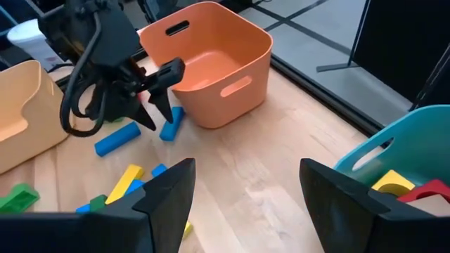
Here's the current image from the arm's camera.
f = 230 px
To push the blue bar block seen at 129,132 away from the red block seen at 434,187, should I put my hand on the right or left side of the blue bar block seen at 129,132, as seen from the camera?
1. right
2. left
1. right
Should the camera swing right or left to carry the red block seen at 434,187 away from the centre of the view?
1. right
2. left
2. left
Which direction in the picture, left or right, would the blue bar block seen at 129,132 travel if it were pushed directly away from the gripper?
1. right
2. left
2. left
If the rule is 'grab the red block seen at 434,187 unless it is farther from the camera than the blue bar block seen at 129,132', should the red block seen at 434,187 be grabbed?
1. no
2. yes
2. yes
